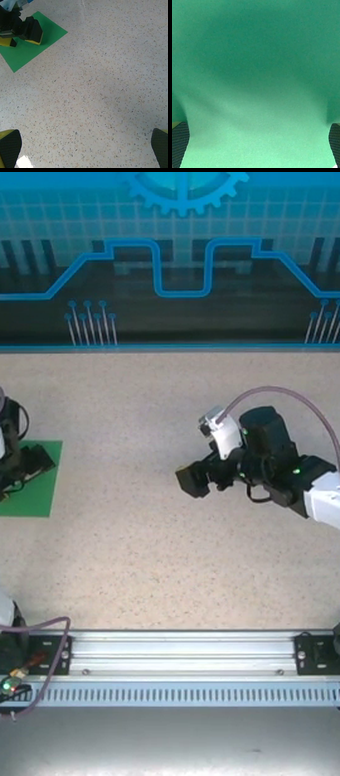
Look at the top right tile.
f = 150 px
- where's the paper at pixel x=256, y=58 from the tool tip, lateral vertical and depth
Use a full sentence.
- Relative to the jaws and in their own frame, the paper at pixel x=256, y=58 is 0.1 centimetres left, 4.2 centimetres up and 1.2 centimetres forward.
